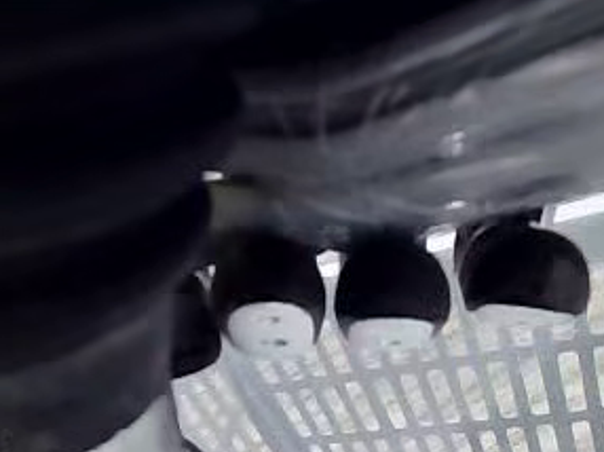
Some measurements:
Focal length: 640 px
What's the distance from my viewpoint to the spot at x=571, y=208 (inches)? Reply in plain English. The spot at x=571, y=208 sits 10.4 in from the camera.
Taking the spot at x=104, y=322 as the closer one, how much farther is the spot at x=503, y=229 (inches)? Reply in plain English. With the spot at x=104, y=322 set to zero depth, the spot at x=503, y=229 sits at 1.8 in.
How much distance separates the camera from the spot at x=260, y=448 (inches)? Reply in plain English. From the viewpoint of this photo, the spot at x=260, y=448 is 13.6 in away.
